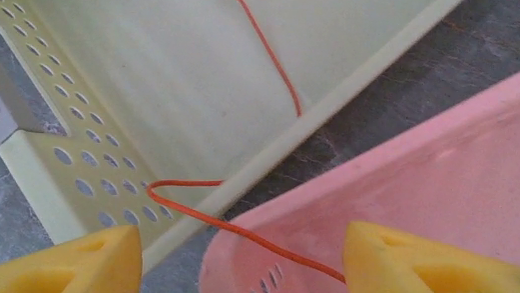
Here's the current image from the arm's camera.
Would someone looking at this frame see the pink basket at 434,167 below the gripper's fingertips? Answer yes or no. no
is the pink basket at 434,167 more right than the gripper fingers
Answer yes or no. yes
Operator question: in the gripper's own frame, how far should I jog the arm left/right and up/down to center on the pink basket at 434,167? right: 0.088 metres, then down: 0.033 metres
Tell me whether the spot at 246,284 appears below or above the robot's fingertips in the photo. below
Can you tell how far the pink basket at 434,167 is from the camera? 0.174 metres
